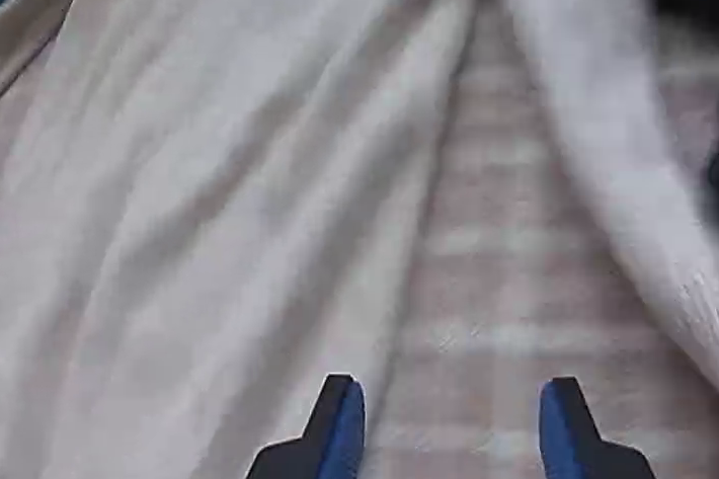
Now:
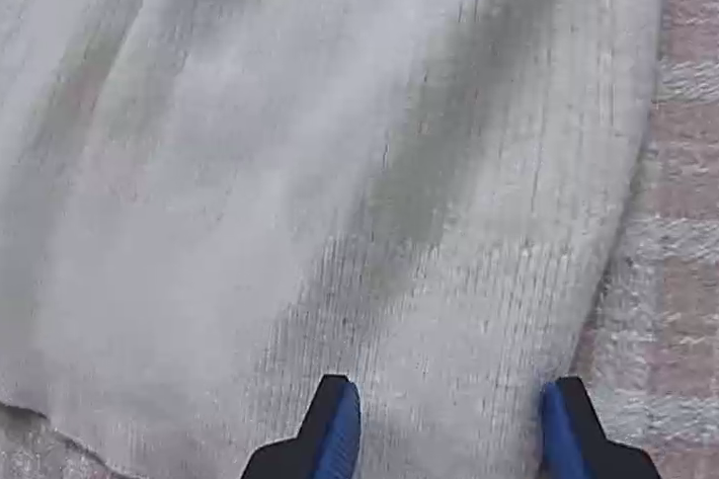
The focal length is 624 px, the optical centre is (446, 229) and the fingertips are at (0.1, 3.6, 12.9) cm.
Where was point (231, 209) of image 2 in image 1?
[159, 407]
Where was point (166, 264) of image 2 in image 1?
[114, 435]
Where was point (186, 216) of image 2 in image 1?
[133, 410]
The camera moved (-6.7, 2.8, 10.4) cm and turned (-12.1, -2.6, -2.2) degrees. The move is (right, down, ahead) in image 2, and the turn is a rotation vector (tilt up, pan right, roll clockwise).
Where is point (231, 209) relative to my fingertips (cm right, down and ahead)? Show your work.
Same point in image 1: (159, 407)
Lens distortion: too large to triangulate
Estimated depth ≈ 14.4 cm
Right of the camera ≈ -5.2 cm
Down from the camera ≈ -0.5 cm
From the fingertips = (right, down, depth) - fingertips = (-5.2, -0.5, 14.4) - (0.1, 3.6, 12.9) = (-5.3, -4.1, 1.5) cm
Between the fingers? no
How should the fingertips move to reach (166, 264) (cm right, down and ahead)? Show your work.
Same point in image 1: (114, 435)
Lens distortion: too large to triangulate
Estimated depth ≈ 14.7 cm
Right of the camera ≈ -7.1 cm
Down from the camera ≈ 0.9 cm
From the fingertips = (right, down, depth) - fingertips = (-7.1, 0.9, 14.7) - (0.1, 3.6, 12.9) = (-7.2, -2.7, 1.8) cm
Between the fingers? no
